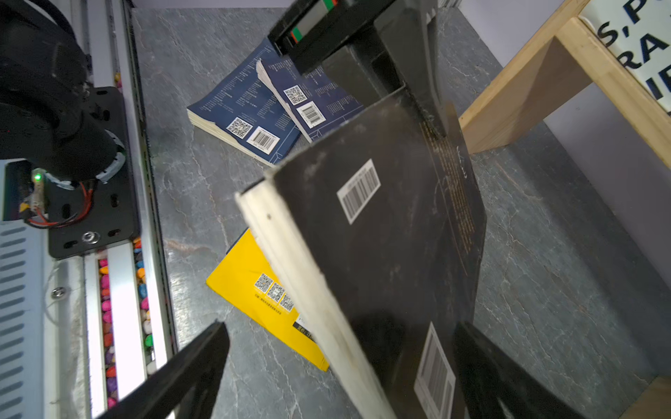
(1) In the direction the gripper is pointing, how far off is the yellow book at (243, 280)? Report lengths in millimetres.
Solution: Approx. 114 millimetres.
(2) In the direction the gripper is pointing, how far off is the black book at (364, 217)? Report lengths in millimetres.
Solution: Approx. 7 millimetres.
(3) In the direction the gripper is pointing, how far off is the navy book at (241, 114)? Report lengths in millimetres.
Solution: Approx. 281 millimetres.
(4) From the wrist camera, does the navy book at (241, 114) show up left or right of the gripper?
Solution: Left.
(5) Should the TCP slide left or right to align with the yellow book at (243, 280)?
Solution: Left.
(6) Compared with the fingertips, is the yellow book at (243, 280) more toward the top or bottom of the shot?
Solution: Top.
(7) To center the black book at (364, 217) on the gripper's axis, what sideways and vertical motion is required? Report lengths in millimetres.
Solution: Right by 10 millimetres / up by 48 millimetres.
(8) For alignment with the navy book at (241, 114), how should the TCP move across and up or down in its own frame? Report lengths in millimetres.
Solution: Left by 131 millimetres / up by 42 millimetres.
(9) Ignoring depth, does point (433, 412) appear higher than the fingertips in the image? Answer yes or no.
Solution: No.
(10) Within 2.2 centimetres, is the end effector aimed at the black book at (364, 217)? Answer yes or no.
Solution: No.
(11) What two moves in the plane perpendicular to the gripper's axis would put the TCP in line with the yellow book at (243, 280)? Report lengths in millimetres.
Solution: Left by 92 millimetres / down by 82 millimetres.
